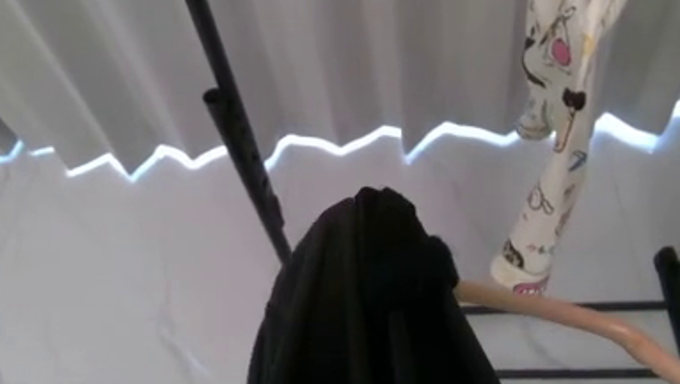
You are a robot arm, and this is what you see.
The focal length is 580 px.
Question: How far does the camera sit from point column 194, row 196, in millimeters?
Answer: Looks like 1452 millimeters.

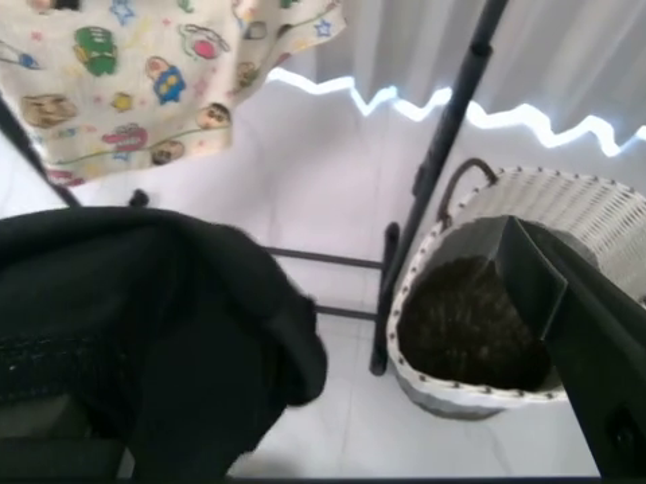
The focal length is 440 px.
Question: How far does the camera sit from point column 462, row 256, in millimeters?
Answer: Looks like 954 millimeters.

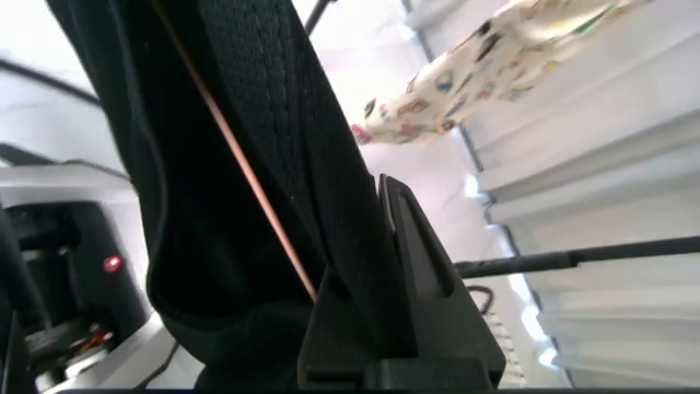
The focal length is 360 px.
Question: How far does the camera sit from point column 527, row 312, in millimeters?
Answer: Looks like 1446 millimeters.

